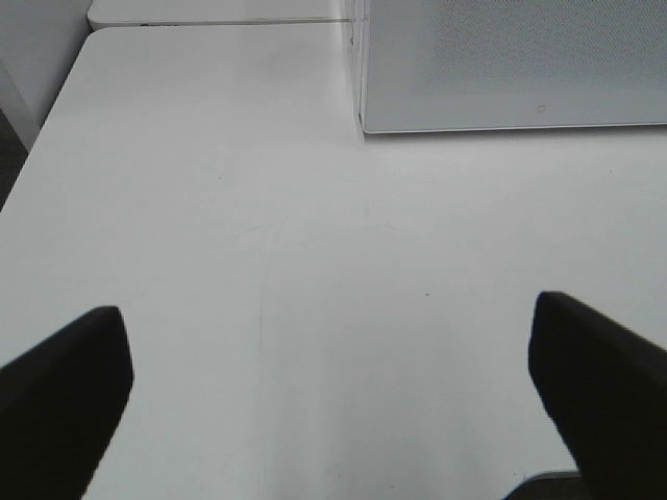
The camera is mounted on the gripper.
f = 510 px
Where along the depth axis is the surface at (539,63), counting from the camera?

47.6 centimetres

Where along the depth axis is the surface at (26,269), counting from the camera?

43.7 centimetres

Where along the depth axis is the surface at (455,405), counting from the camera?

35.6 centimetres

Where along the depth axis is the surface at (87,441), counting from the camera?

10.2 centimetres

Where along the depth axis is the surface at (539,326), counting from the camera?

11.9 centimetres

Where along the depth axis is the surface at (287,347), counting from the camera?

38.6 centimetres

